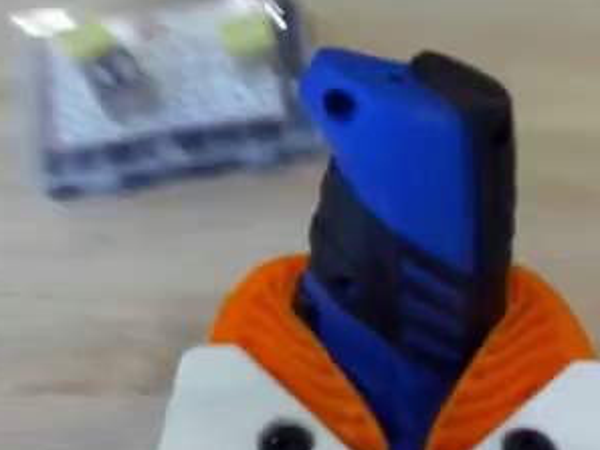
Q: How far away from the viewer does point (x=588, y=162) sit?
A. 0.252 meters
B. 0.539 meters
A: B
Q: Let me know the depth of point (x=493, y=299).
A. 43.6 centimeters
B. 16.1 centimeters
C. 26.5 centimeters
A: B
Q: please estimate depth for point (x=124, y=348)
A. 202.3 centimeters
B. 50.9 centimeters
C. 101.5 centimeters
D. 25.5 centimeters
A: B
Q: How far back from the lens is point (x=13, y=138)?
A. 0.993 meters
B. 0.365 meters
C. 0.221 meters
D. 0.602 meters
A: D
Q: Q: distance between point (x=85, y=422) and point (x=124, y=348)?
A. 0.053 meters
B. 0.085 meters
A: A
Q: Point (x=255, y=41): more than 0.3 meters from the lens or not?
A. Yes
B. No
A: A
